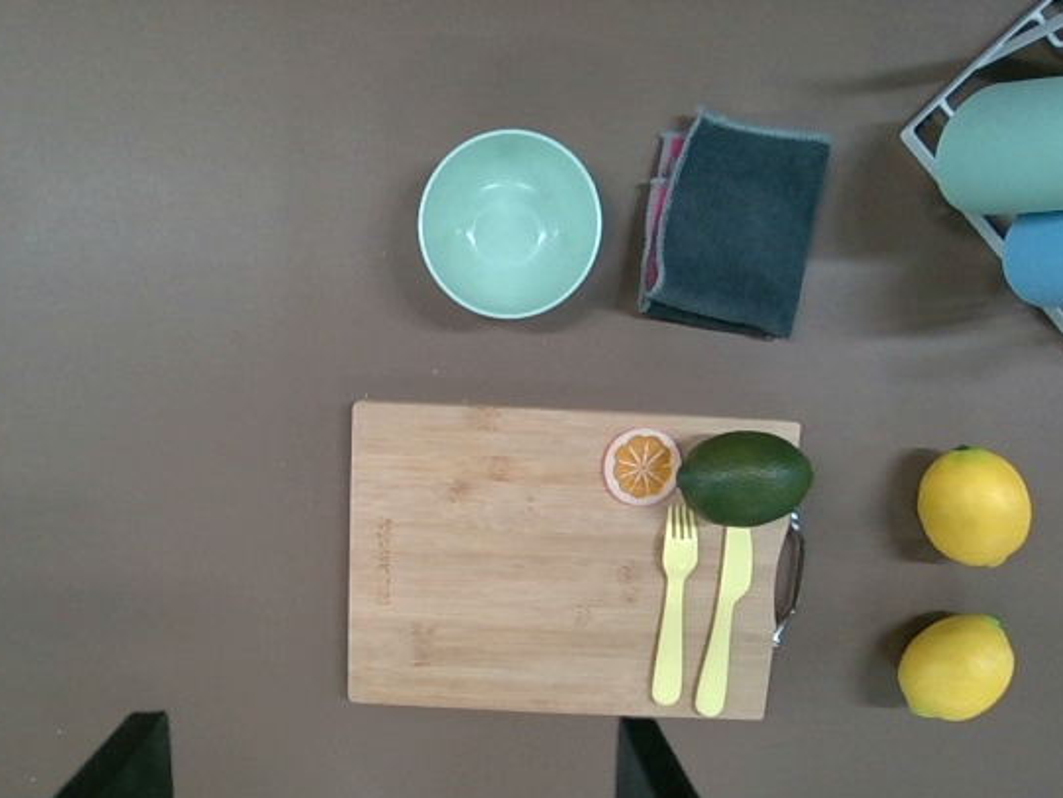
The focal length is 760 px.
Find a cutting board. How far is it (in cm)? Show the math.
Pixel: (574, 576)
Edges: (563, 713), (576, 410)
Size in the image = sqrt((576 - 563)^2 + (713 - 410)^2) = 303 px
True size: about 23.9 cm
Distance from the camera = focal length * true size / size in the image = 760 * 23.9 / 303 = 59.9 cm
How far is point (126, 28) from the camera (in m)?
0.531
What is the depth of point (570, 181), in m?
0.504
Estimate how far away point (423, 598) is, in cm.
58.4
